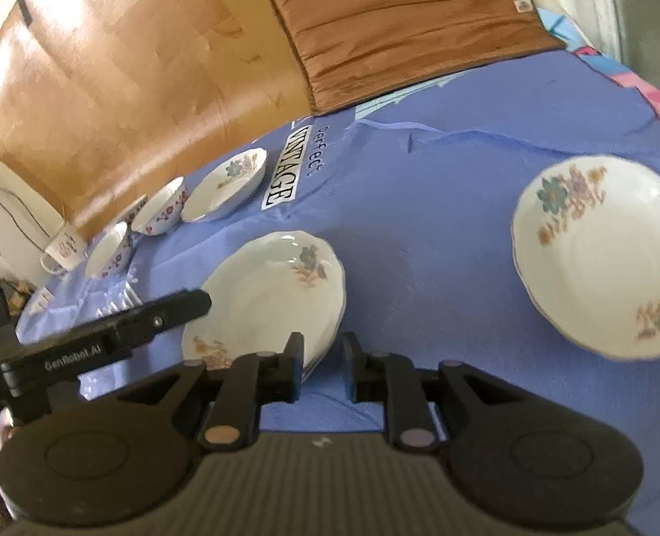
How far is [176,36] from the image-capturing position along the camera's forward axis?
14.78 inches

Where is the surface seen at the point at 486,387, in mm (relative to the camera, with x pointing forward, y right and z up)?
(74, 40, -30)

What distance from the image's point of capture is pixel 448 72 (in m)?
0.320

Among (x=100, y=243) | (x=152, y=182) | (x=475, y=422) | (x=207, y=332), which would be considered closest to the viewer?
(x=475, y=422)

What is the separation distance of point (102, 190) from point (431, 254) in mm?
727

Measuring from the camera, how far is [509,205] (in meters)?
0.173

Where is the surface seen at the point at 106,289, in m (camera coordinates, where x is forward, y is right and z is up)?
(0.378, -0.305, -0.031)

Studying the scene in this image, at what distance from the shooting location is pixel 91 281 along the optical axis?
434 mm

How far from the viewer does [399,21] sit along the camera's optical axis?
355mm

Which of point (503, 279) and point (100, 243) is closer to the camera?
point (503, 279)

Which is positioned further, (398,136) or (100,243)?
(100,243)

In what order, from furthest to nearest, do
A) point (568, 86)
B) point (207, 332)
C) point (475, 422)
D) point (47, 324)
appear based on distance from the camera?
point (47, 324), point (568, 86), point (207, 332), point (475, 422)

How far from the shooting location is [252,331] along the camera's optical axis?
0.595 feet

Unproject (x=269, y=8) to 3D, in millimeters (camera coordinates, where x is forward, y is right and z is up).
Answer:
(357, -82, 369)

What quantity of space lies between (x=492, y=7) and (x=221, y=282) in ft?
1.637

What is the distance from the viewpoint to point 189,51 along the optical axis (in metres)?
0.400

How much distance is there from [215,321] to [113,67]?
0.525 m

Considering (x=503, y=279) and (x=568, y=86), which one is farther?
(x=568, y=86)

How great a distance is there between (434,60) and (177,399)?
0.449 metres

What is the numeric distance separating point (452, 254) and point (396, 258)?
34mm

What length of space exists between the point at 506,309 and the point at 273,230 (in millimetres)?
181

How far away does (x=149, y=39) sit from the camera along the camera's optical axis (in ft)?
1.217

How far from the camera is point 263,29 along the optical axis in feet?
1.262
